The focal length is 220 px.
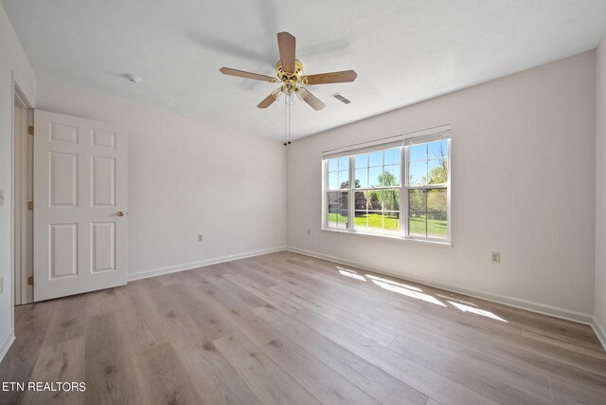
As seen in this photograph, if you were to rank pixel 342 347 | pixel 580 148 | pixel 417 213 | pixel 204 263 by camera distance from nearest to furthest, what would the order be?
1. pixel 342 347
2. pixel 580 148
3. pixel 417 213
4. pixel 204 263

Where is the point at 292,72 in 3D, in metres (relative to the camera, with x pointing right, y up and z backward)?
(-0.10, 1.19, -2.01)

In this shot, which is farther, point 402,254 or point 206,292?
point 402,254

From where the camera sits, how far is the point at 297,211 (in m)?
4.98

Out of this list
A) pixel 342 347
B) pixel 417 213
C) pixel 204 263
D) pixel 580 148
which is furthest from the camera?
pixel 204 263

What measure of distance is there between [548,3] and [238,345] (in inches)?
137

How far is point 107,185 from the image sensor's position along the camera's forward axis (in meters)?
2.88

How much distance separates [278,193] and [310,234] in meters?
1.23

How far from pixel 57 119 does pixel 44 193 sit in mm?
879

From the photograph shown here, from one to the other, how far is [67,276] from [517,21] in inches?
203

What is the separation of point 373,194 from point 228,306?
2785 millimetres

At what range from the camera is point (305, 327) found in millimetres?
2021

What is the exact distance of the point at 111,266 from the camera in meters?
2.89

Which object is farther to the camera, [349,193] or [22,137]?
[349,193]

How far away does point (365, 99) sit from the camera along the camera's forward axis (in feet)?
9.99

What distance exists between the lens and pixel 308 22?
176 cm

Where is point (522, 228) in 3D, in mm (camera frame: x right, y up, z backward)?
(2396, -279, -2391)

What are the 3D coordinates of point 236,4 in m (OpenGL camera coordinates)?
(-0.49, 1.46, -1.61)

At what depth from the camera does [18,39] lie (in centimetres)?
196

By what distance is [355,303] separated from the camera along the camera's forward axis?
252cm

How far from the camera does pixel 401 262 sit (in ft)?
10.9

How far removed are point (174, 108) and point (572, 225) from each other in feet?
16.8

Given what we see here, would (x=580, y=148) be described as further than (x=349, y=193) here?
No
